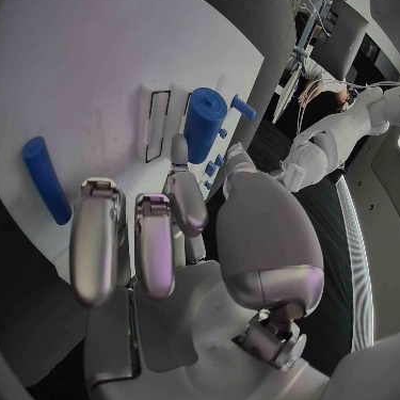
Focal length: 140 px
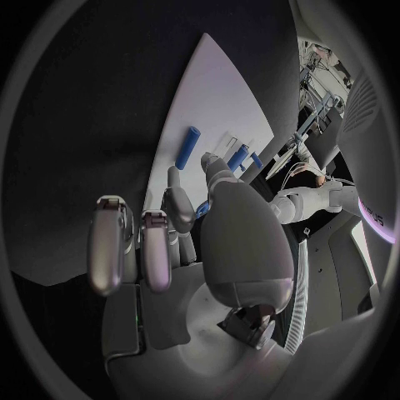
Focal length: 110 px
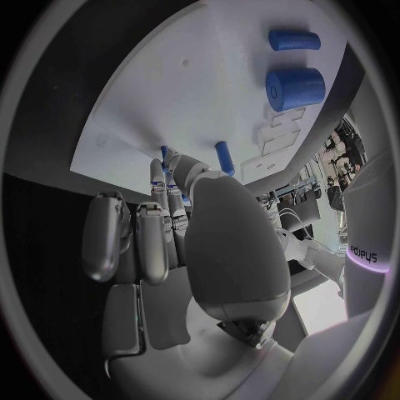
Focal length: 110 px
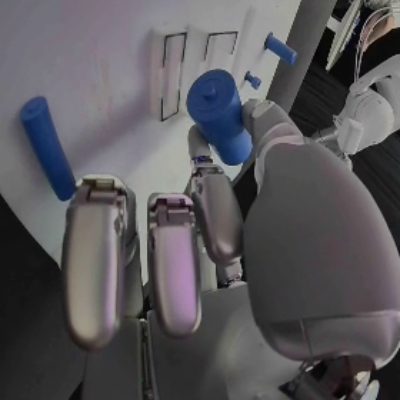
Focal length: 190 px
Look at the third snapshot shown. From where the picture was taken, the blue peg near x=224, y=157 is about 137 millimeters away.
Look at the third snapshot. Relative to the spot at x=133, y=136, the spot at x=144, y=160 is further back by 61 millimeters.
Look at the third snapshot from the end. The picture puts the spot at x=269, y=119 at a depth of 225 millimeters.
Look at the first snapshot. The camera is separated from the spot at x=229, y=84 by 185 millimeters.
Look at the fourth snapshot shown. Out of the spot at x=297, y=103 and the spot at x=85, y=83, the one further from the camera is the spot at x=297, y=103.
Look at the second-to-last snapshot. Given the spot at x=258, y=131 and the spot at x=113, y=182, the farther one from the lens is the spot at x=113, y=182.
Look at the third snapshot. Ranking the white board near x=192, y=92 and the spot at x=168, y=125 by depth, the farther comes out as the spot at x=168, y=125.
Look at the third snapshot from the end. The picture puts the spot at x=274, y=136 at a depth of 341 millimeters.
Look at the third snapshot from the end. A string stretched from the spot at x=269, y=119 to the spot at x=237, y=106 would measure 158 millimeters.
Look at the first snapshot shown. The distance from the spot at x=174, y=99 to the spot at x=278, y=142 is 2167 millimeters.
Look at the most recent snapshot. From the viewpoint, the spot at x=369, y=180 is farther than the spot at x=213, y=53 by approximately 988 millimeters.
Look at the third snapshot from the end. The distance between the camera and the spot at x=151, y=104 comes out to 86 millimeters.
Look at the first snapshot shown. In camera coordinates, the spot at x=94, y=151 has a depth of 87 millimeters.
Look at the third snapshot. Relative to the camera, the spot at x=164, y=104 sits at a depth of 84 millimeters.
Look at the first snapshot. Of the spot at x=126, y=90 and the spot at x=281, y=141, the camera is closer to the spot at x=126, y=90.
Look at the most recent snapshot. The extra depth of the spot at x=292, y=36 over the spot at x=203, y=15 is 162 millimeters.
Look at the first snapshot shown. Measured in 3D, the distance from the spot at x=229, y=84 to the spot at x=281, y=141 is 2126 millimeters.
